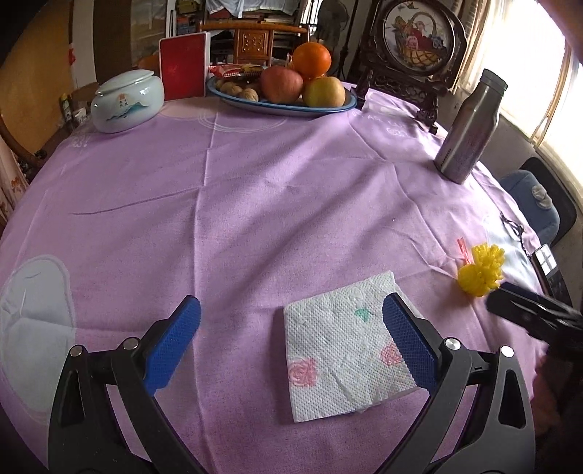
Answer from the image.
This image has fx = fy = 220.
What is the depth value of the red box? (Use "N/A" if it's out of view.)

About 28.0cm

Depth check: which is nearer the camera, the point at (349,307) or the white lidded jar? (Use "N/A" if it's out of view.)

The point at (349,307)

which one is more distant the blue fruit plate or the point at (122,190)
(Use "N/A" if it's out of view.)

The blue fruit plate

Where in the image do you see the purple tablecloth, and how far from the camera (in centimetres)? (Use "N/A" if it's out of view.)

(255,204), 17.6cm

